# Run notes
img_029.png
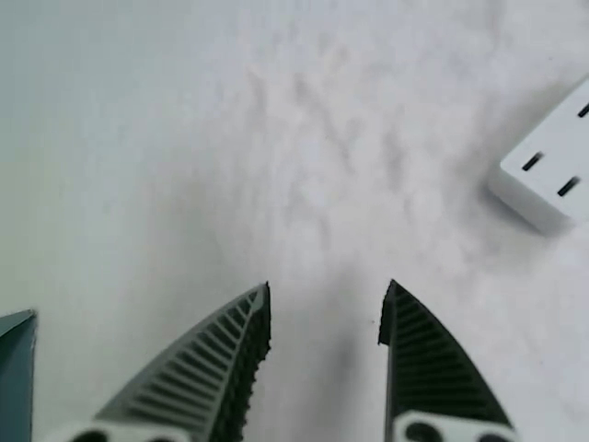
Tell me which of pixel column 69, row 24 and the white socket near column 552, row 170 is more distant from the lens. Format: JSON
{"estimate": "pixel column 69, row 24"}
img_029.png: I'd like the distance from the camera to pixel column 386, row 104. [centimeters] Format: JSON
{"estimate_cm": 16.6}
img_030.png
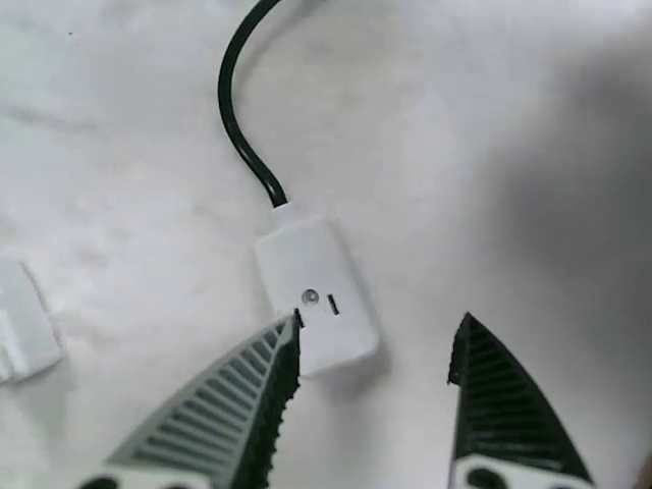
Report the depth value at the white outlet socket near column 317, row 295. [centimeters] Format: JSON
{"estimate_cm": 15.2}
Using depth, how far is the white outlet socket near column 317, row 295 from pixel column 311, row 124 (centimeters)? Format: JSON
{"estimate_cm": 6.0}
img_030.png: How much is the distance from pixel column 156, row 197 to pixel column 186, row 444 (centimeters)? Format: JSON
{"estimate_cm": 11.3}
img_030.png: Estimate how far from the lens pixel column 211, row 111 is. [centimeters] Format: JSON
{"estimate_cm": 16.9}
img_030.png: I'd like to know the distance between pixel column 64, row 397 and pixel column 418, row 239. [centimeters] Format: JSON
{"estimate_cm": 15.5}
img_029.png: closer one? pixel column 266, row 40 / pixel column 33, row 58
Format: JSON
{"estimate": "pixel column 266, row 40"}
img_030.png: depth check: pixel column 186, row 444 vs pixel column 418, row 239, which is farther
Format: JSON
{"estimate": "pixel column 418, row 239"}
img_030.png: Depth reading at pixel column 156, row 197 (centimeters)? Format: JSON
{"estimate_cm": 17.5}
